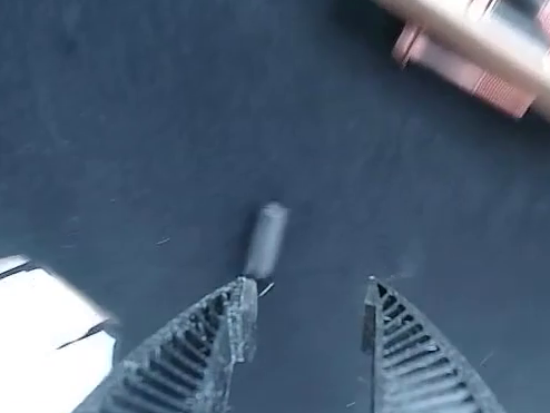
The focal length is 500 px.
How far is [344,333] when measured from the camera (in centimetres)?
27.7

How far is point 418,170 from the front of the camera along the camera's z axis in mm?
264

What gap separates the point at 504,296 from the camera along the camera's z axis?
0.26 meters

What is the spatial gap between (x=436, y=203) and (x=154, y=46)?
0.17m

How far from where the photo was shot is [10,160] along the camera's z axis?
29.2 centimetres

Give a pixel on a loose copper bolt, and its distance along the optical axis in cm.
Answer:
(465, 75), 25.0 cm

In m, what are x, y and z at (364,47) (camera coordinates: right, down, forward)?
(0.046, -0.081, 0.260)

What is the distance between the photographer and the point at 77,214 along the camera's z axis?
0.29 metres

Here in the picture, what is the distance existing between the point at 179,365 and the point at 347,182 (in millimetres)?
186

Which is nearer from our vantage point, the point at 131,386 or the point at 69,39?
the point at 131,386

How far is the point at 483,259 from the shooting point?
10.40 inches

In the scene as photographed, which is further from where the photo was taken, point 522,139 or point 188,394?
point 522,139

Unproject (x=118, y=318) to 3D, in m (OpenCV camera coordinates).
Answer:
(-0.090, 0.065, 0.291)

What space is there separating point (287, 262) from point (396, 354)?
0.18 meters

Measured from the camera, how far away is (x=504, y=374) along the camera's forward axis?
26.9cm

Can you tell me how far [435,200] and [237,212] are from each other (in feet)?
0.35

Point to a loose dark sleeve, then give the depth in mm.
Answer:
(265, 236), 275 mm

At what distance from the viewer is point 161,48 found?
271 millimetres
